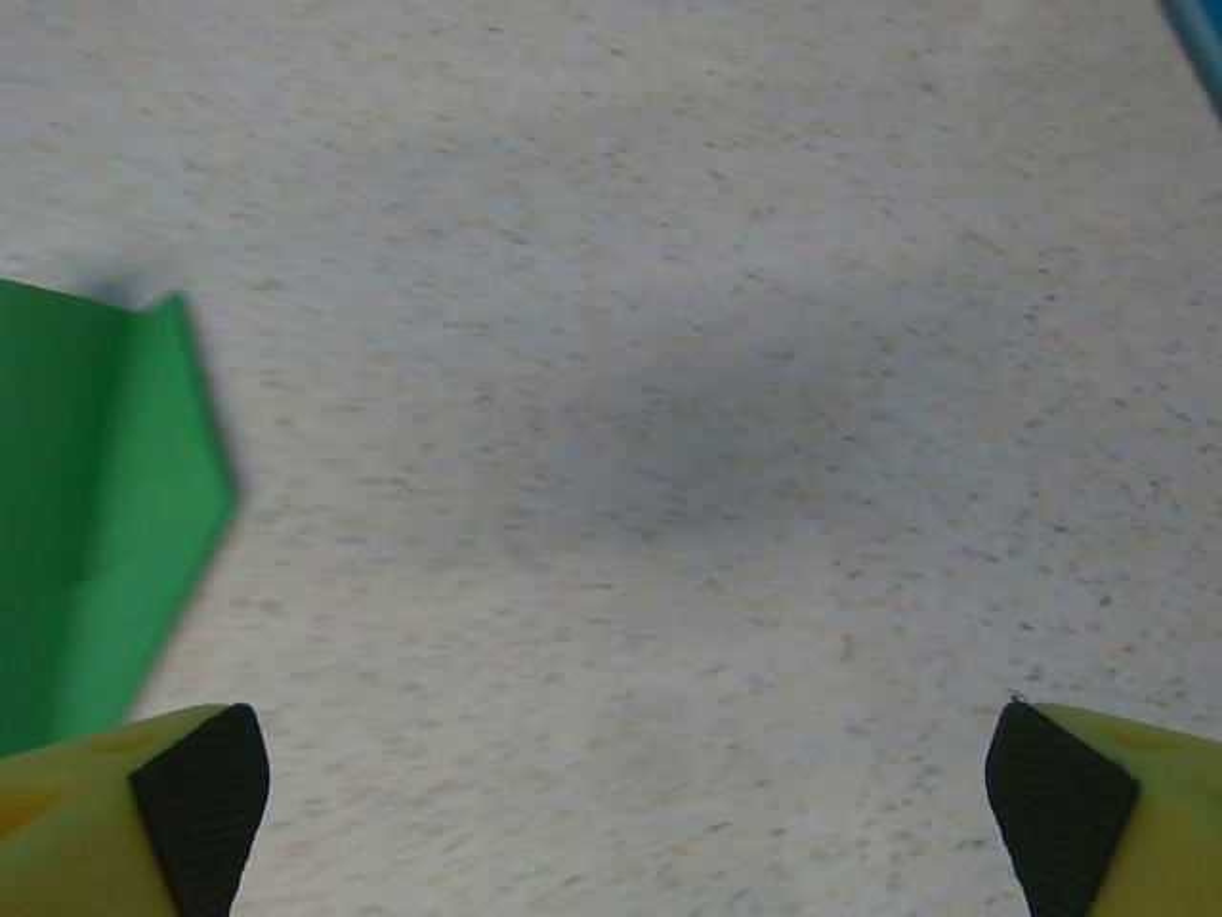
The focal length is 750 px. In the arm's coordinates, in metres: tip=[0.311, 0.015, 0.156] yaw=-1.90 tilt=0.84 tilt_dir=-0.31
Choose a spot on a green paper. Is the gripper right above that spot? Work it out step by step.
Green paper: at (117, 482)
Going straight down, the gripper lands at: (635, 758)
Gap right in the picture ≈ -0.184 m
Gap up in the picture ≈ 0.093 m
Picture right, in the arm's axes = (cos(yaw), sin(yaw)) = (cos(-1.90), sin(-1.90)) = (-0.323, -0.946)
Picture up, in the arm's axes = (-sin(yaw), cos(yaw)) = (0.946, -0.323)
Move = gap right × picture right + gap up × picture up = -0.184 × (-0.323, -0.946) + 0.093 × (0.946, -0.323) = (0.147, 0.144) m
New position = tip + move = (0.311, 0.015) + (0.147, 0.144) = (0.458, 0.159) m
Distance to move = √(0.147² + 0.144²) = 0.206 m
Lined up (within 0.02 m)? 0.206 ≥ 0.02, so no
